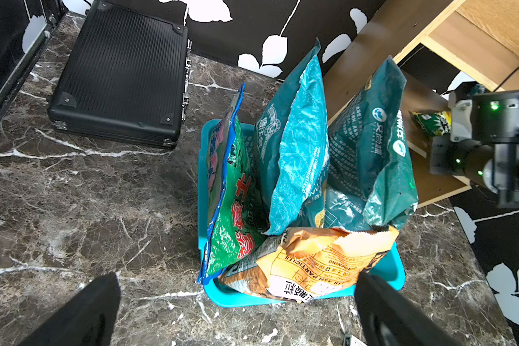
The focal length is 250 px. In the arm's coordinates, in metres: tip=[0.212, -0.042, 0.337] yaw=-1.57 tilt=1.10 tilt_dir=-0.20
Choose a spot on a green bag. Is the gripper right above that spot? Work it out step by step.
Green bag: pixel (377, 187)
Spot straight below the gripper: (155, 315)
Error right in the image ≈ 0.182 m
Error up in the image ≈ 0.101 m
Image right, in the arm's axes = (cos(yaw), sin(yaw)) = (cos(-1.57), sin(-1.57)) = (0.001, -1.000)
Image up, in the arm's axes = (-sin(yaw), cos(yaw)) = (1.000, 0.001)
Move = error right × image right + error up × image up = 0.182 × (0.001, -1.000) + 0.101 × (1.000, 0.001) = (0.101, -0.182) m
Target = tip + move = (0.212, -0.042) + (0.101, -0.182) = (0.313, -0.224) m
Length of the move = √(0.101² + (-0.182)²) = 0.208 m
Lined up (within 0.02 m)? 0.208 ≥ 0.02, so no
